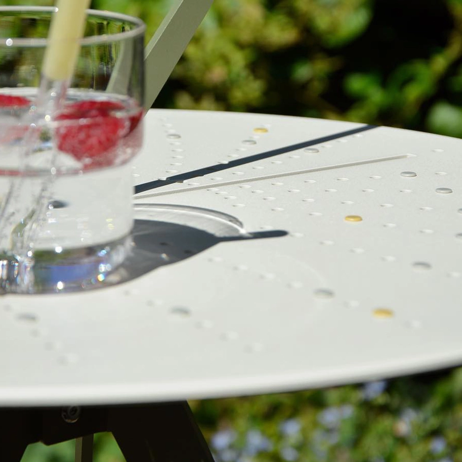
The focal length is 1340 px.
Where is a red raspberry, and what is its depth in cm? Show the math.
Pixel: (91, 131)
Edge pixels: (57, 140), (127, 123)
Size in the image = √((127 - 57)² + (140 - 123)²) = 72 px
Real size ≈ 2.3 cm
Depth = focal length · real size / size in the image = 1340 · 2.3 / 72 = 42.8 cm
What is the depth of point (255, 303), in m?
0.427
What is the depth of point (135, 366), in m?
0.391
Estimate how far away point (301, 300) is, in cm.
42.9
